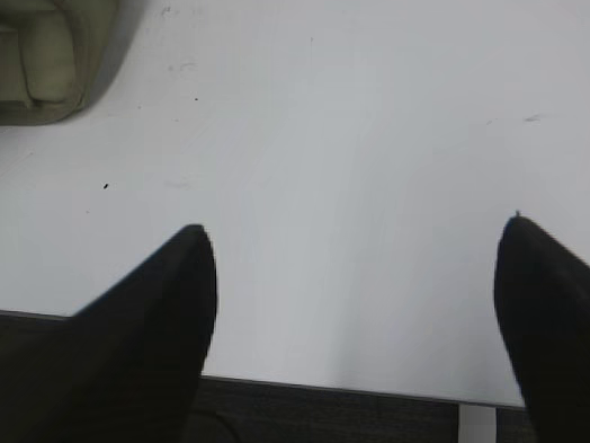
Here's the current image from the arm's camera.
The yellow bag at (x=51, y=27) sits 331 mm from the gripper's fingertips.
